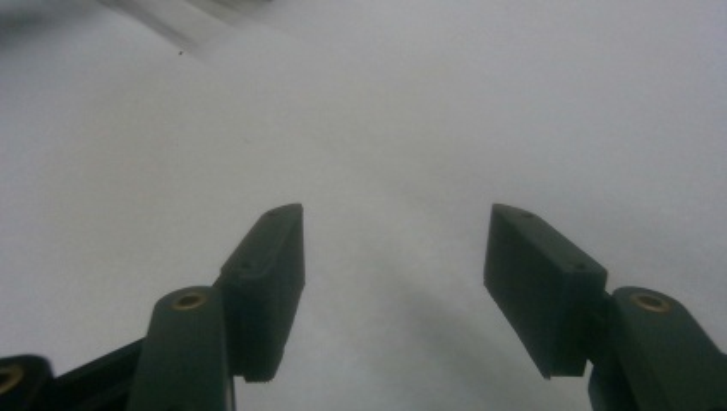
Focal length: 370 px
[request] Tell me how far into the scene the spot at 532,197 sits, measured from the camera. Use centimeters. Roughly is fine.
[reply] 17 centimetres
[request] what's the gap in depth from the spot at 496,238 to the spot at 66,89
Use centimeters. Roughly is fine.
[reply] 16 centimetres
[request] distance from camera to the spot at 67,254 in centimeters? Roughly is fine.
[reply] 18 centimetres
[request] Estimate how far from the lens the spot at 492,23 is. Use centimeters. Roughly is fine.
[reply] 24 centimetres
